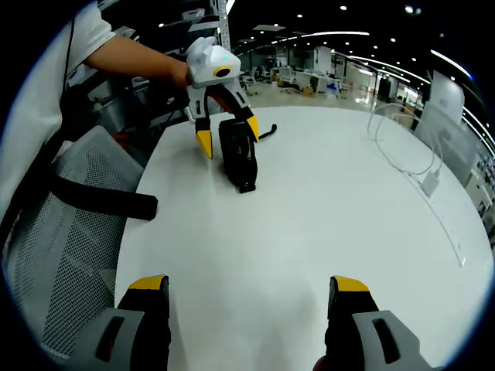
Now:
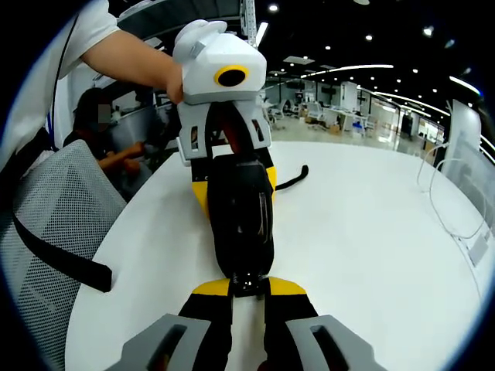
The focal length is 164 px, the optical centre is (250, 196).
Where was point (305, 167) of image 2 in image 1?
[274, 125]
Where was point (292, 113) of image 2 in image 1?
[264, 78]
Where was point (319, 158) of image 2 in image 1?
[289, 119]
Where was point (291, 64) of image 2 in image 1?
[261, 32]
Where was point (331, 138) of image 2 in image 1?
[304, 101]
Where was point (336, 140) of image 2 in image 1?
[308, 102]
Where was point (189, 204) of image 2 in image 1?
[197, 158]
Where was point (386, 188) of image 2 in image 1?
[340, 137]
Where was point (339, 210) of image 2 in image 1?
[299, 150]
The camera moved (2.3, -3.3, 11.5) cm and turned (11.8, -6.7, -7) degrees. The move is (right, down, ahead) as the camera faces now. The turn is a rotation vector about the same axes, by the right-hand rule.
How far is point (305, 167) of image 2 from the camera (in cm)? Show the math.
Match in image 1: (274, 125)
Lens distortion: too large to triangulate
Depth ≈ 29.4 cm
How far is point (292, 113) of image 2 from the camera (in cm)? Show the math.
Match in image 1: (264, 78)
Lens distortion: too large to triangulate
Depth ≈ 460.9 cm
